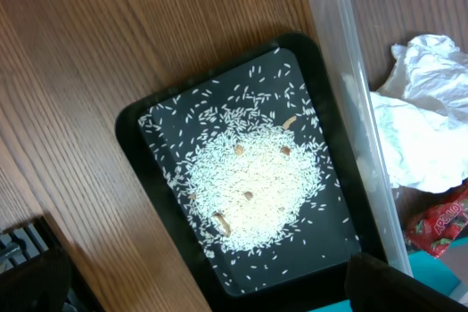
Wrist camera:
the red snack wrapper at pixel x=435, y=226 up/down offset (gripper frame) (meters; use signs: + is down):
0.111
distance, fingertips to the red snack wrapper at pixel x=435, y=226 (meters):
0.288
